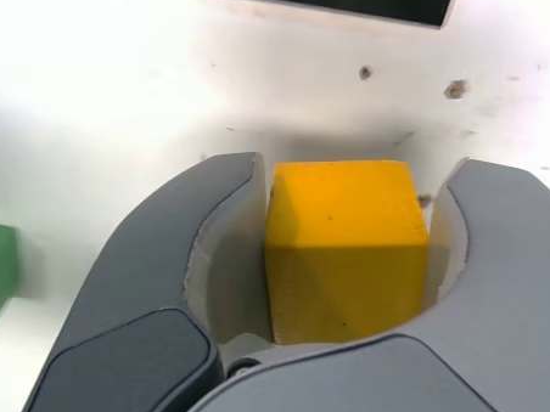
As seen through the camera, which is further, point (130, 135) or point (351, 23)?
point (130, 135)

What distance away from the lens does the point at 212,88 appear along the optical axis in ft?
0.65

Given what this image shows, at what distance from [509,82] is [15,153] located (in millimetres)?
219

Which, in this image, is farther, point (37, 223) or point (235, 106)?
point (37, 223)

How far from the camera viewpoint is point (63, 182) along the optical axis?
0.23 metres

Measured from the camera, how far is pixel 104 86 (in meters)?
0.20

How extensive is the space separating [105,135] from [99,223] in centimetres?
5.0

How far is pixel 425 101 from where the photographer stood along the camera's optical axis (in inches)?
7.85

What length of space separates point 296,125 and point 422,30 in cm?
6.2

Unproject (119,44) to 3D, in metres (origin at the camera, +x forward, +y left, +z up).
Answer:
(0.188, 0.062, 0.065)

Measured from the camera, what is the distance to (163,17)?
18.2 centimetres

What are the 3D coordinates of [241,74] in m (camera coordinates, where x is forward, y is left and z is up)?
(0.194, 0.014, 0.054)

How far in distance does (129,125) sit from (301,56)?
0.264 ft

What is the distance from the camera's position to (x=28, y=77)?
19.6cm

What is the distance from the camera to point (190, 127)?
207 millimetres

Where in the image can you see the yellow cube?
(343, 244)

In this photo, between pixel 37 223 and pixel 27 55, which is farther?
pixel 37 223

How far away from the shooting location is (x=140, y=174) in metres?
0.22
